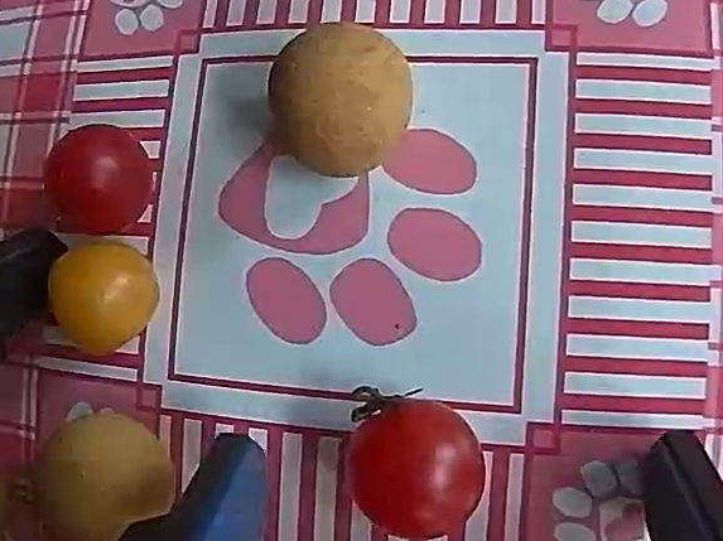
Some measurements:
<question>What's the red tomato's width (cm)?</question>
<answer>2.2 centimeters.</answer>
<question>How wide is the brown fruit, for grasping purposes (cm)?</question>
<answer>2.3 centimeters.</answer>
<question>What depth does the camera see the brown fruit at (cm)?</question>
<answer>11.8 centimeters.</answer>
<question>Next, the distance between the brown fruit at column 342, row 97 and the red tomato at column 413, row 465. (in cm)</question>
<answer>5.7 centimeters.</answer>
